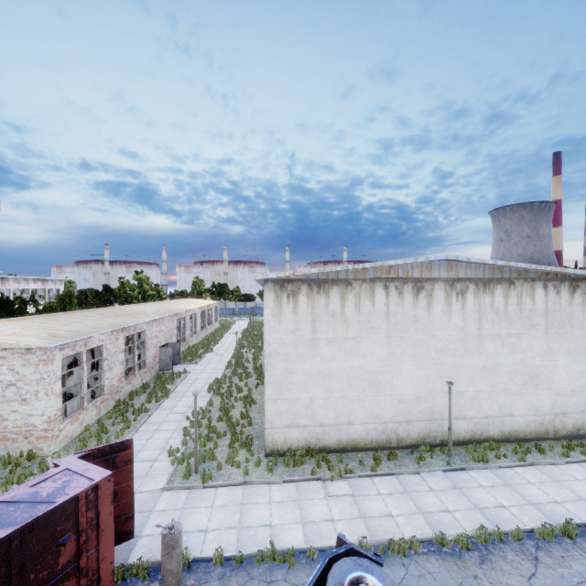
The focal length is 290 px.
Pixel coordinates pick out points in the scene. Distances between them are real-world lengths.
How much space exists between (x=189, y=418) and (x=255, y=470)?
6363 mm

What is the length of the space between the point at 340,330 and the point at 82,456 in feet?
32.6

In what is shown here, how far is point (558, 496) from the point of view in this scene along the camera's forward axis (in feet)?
34.5

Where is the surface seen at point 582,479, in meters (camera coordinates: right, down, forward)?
(11.35, 7.30, 11.48)

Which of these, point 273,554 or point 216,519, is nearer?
point 273,554

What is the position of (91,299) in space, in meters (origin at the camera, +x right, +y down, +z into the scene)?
(-29.24, 0.99, 42.44)

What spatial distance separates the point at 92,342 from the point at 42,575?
12919 mm

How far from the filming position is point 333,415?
13.4 metres

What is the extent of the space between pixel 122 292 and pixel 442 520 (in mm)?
56831

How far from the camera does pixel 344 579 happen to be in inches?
189

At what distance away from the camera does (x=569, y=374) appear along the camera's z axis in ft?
47.4

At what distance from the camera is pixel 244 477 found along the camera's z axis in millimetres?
11727

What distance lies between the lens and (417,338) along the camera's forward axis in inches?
539

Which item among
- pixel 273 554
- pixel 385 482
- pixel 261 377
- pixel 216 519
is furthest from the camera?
pixel 261 377

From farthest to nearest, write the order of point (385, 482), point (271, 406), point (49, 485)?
point (271, 406), point (385, 482), point (49, 485)

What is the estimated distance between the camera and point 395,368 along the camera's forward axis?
44.7 feet

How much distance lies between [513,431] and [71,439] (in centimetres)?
2184

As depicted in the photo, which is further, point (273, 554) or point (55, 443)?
point (55, 443)

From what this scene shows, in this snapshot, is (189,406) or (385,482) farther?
(189,406)

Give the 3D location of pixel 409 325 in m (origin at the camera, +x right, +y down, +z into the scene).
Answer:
(5.44, 1.51, 13.65)

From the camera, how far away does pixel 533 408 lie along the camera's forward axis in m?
14.3

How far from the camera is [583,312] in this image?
47.5ft

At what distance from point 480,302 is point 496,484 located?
7493 millimetres
